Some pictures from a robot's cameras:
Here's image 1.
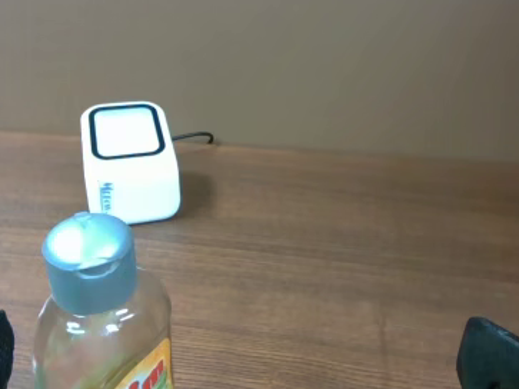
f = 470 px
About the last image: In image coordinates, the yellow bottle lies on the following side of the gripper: left.
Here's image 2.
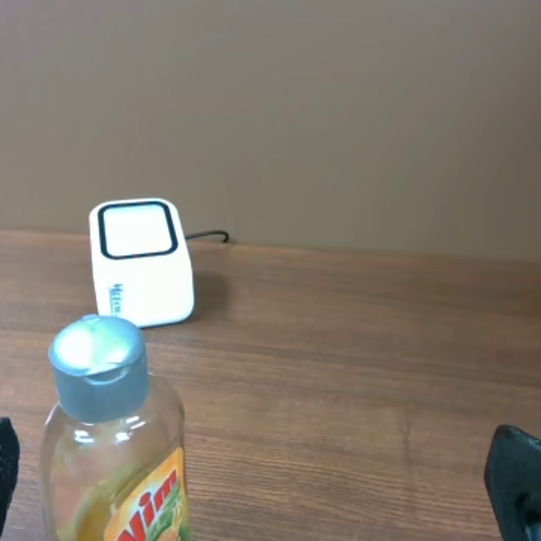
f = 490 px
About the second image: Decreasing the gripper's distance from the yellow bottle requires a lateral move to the left.
